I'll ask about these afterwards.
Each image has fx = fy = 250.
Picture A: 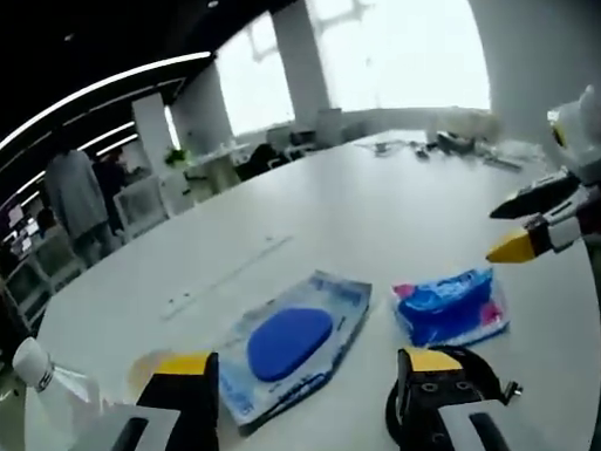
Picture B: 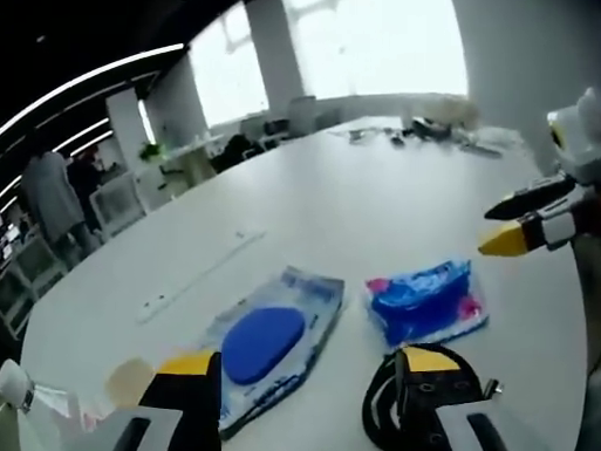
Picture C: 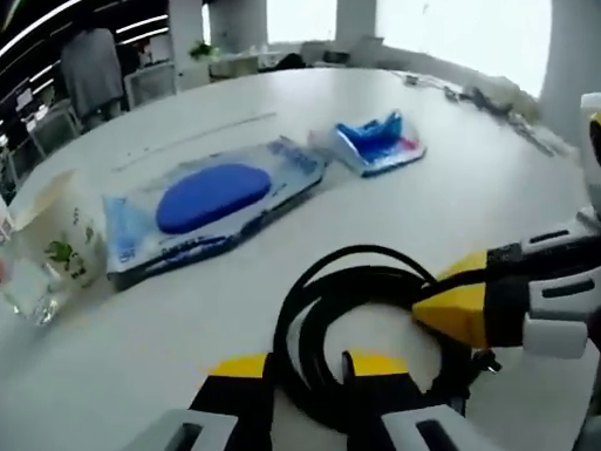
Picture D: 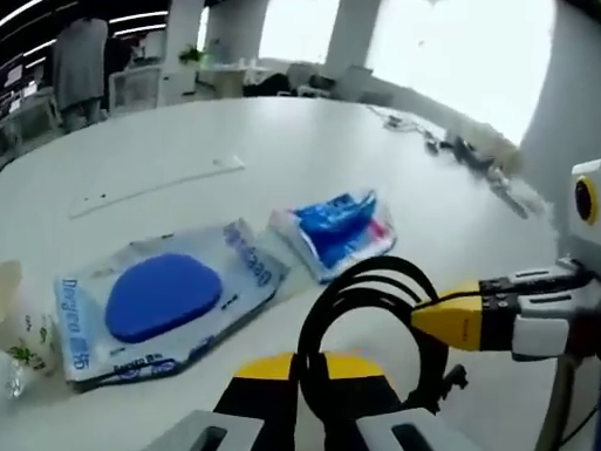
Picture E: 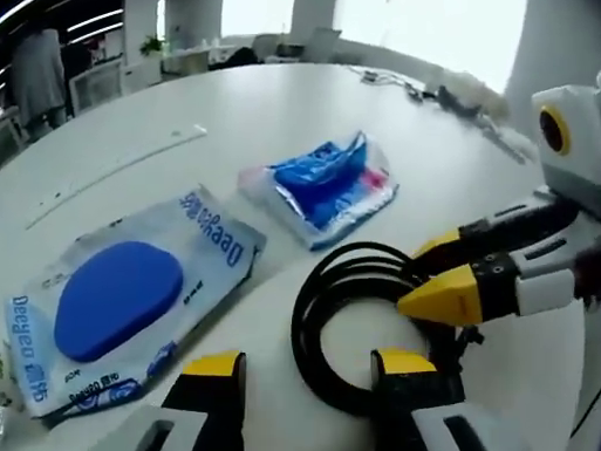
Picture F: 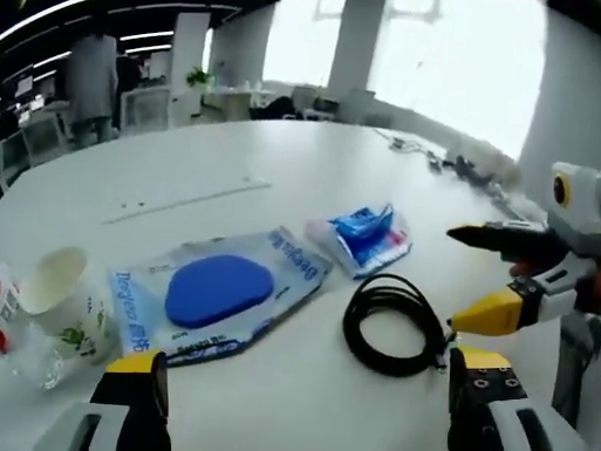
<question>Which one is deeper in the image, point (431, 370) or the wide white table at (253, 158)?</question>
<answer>The wide white table at (253, 158).</answer>
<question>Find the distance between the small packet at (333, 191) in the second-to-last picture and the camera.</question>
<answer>About 218 millimetres.</answer>
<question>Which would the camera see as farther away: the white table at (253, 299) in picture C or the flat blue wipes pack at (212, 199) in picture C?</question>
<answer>The flat blue wipes pack.</answer>
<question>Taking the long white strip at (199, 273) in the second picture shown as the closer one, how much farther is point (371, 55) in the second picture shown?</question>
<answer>About 1484 millimetres.</answer>
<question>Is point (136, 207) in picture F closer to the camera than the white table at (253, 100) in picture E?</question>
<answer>Yes.</answer>
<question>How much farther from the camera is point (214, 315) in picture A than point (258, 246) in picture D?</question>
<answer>110 millimetres.</answer>
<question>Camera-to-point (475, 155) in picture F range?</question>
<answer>About 1124 millimetres.</answer>
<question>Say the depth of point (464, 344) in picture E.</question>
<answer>About 124 millimetres.</answer>
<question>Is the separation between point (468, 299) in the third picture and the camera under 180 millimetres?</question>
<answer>Yes.</answer>
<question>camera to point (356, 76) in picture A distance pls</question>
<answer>About 2247 millimetres.</answer>
